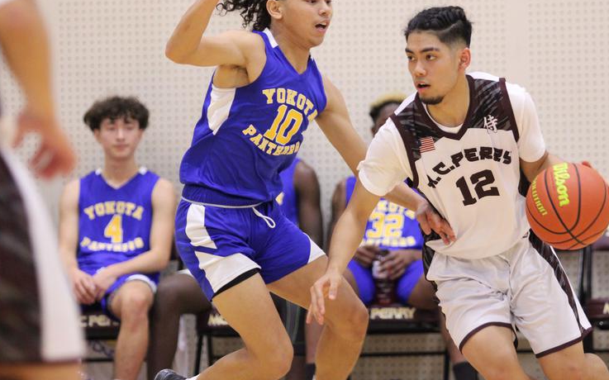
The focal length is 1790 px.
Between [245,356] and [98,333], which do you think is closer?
[245,356]

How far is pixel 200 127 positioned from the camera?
8254 millimetres

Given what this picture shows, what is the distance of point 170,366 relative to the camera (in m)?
11.5

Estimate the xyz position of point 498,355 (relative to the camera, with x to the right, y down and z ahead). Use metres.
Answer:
(0.80, 0.68, 7.35)

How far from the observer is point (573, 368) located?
24.6 ft

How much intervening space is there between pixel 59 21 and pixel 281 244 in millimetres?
5941

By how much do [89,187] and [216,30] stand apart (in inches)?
62.4

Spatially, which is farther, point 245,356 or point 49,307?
point 245,356

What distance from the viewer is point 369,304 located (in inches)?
459

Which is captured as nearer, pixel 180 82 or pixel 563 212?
pixel 563 212

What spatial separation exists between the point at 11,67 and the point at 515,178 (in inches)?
175

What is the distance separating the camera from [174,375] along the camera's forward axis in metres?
8.81

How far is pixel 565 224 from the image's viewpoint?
7380 millimetres

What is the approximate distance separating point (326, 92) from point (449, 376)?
4917 millimetres

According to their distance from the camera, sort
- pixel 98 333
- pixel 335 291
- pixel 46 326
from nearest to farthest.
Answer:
pixel 46 326, pixel 335 291, pixel 98 333

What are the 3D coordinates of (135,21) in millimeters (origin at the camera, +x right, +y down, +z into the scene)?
(-1271, -1274, 13515)

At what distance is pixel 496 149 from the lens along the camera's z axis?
310 inches

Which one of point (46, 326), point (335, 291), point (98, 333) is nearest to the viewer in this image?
point (46, 326)

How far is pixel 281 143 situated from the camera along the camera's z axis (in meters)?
8.11

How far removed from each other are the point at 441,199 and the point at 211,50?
1.30 meters

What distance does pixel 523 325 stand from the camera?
7802 millimetres

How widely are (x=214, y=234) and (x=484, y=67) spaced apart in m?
5.53

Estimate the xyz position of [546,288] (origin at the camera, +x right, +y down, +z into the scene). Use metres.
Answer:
(1.06, 0.43, 7.84)
